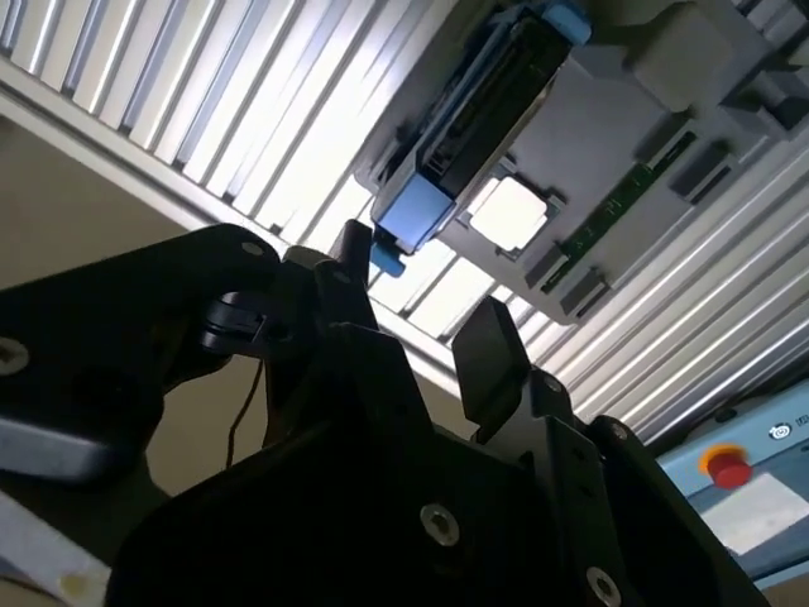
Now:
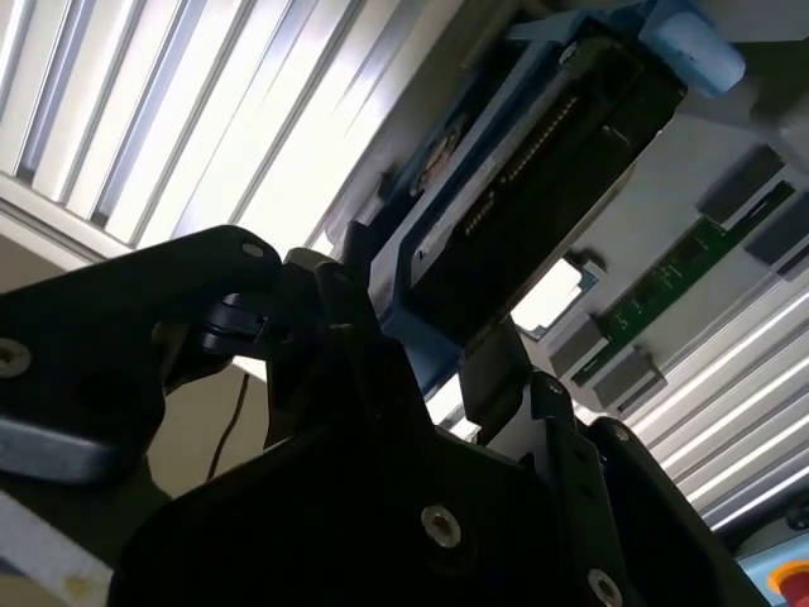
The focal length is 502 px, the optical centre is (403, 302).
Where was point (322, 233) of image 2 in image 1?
[350, 176]
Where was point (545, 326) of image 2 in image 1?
[520, 248]
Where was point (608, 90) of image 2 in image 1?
[530, 45]
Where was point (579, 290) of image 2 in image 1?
[545, 218]
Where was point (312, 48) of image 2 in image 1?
[347, 34]
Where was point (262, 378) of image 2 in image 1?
hidden
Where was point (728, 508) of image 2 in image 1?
[671, 414]
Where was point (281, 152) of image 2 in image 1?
[320, 113]
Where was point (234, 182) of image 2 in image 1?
[284, 136]
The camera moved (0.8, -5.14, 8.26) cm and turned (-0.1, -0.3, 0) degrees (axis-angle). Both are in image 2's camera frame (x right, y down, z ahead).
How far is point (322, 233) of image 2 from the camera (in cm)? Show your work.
Match in image 1: (350, 176)
Lens distortion: small
Corrected for the turn = (350, 176) rotated by (0.1, 0.3, 0) degrees = (353, 175)
Disparity in y = 175 - 233 = -58 px
Pixels from centre = 175 - 302 = -127 px
Depth = (focal length × move down - pixels from centre × move ahead) / disparity = (502 × (-5.14) - (-127) × 8.26) / (-58) = (-2580.28 - (-1049.02)) / (-58) = -1531.26 / (-58) = 26.4 cm
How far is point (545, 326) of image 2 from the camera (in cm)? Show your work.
Match in image 1: (520, 248)
Lens distortion: small
Corrected for the turn = (520, 248) rotated by (0.1, 0.3, 0) degrees = (523, 247)
Disparity in y = 247 - 326 = -79 px
Pixels from centre = 247 - 302 = -55 px
Depth = (focal length × move down - pixels from centre × move ahead) / disparity = (502 × (-5.14) - (-55) × 8.26) / (-79) = (-2580.28 - (-454.3)) / (-79) = -2125.98 / (-79) = 26.9 cm
